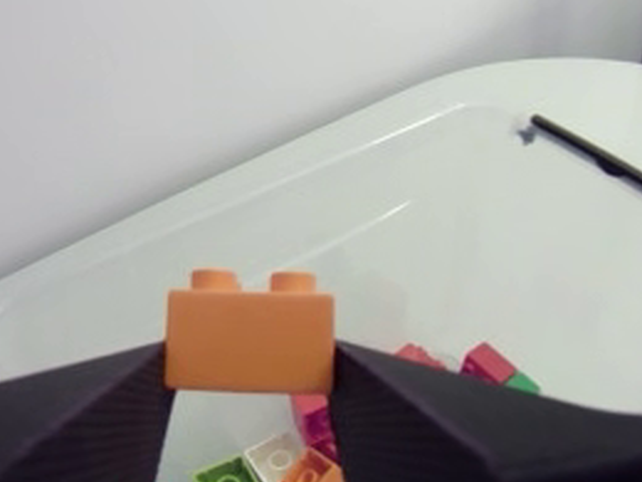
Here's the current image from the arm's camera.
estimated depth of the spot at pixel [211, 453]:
29.2cm.
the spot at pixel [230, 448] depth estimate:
30.2cm.
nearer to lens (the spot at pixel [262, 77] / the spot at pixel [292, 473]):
The spot at pixel [292, 473].
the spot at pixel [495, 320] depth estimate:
33.2cm.
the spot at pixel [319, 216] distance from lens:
26.5cm.
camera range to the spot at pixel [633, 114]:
64.6cm.
